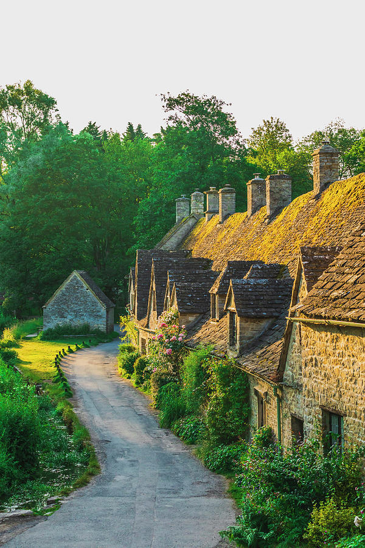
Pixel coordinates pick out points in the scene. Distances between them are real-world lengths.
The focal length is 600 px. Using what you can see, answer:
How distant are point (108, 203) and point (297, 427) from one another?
52.7 m

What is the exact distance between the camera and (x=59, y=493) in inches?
629

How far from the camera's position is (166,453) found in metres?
19.6

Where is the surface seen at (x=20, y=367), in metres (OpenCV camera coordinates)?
(-10.03, 5.78, 37.41)

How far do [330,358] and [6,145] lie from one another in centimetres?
6148

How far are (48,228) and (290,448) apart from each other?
164 ft

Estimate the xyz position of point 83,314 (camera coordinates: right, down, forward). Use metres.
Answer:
(-8.76, 3.59, 53.59)

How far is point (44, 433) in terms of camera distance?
66.8ft

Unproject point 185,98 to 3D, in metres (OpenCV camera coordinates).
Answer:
(0.32, -16.49, 57.03)

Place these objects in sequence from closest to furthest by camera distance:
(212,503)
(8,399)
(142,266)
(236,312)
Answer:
(212,503)
(236,312)
(8,399)
(142,266)

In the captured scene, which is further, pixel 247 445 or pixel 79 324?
pixel 79 324

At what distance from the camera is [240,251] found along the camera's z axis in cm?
2647

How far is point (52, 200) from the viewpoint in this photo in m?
59.7

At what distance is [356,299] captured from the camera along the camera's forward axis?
10.8 meters

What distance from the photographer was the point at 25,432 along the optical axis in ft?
62.4

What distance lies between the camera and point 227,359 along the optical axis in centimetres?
1814

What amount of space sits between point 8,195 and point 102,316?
18484 millimetres

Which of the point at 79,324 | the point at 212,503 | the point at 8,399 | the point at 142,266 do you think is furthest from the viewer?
the point at 79,324

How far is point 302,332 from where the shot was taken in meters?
12.9

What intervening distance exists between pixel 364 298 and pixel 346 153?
45006 millimetres

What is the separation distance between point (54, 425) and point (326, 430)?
46.1 ft

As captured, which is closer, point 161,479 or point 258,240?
point 161,479

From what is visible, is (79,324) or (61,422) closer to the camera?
(61,422)
